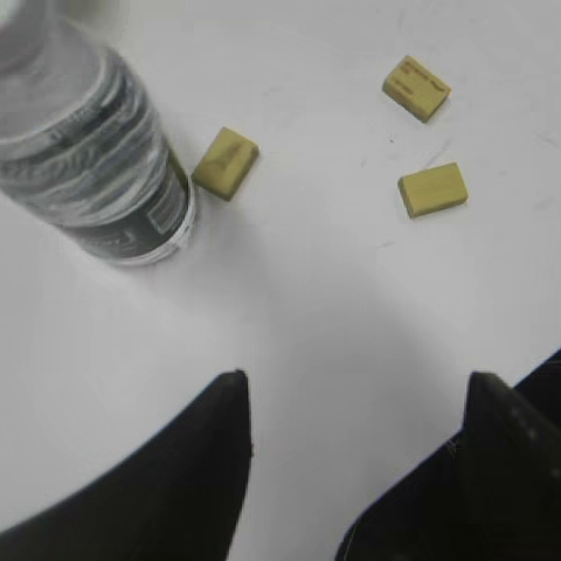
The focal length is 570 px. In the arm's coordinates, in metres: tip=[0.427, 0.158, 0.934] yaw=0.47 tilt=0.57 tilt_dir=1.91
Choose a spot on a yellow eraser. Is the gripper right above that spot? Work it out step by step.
Yellow eraser: at (411, 87)
Spot straight below the gripper: (322, 394)
Offset right in the image ≈ 0.044 m
Offset up in the image ≈ 0.159 m
Image right, in the arm's axes = (cos(yaw), sin(yaw)) = (cos(0.47), sin(0.47)) = (0.892, 0.453)
Image up, in the arm's axes = (-sin(yaw), cos(yaw)) = (-0.453, 0.892)
Move = offset right × image right + offset up × image up = 0.044 × (0.892, 0.453) + 0.159 × (-0.453, 0.892) = (-0.033, 0.162) m
Goal = tip + move = (0.427, 0.158) + (-0.033, 0.162) = (0.394, 0.320) m
Distance to move = √((-0.033)² + 0.162²) = 0.165 m
Lined up (within 0.02 m)? 0.165 ≥ 0.02, so no
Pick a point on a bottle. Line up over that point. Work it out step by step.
Bottle: at (67, 137)
Spot straight below the gripper: (322, 394)
Offset right in the image ≈ -0.079 m
Offset up in the image ≈ 0.076 m
Image right, in the arm's axes = (cos(yaw), sin(yaw)) = (cos(0.47), sin(0.47)) = (0.892, 0.453)
Image up, in the arm's axes = (-sin(yaw), cos(yaw)) = (-0.453, 0.892)
Move = offset right × image right + offset up × image up = -0.079 × (0.892, 0.453) + 0.076 × (-0.453, 0.892) = (-0.105, 0.032) m
Goal = tip + move = (0.427, 0.158) + (-0.105, 0.032) = (0.322, 0.190) m
Distance to move = √((-0.105)² + 0.032²) = 0.110 m
Already lined up (within 0.02 m)? 0.110 ≥ 0.02, so no
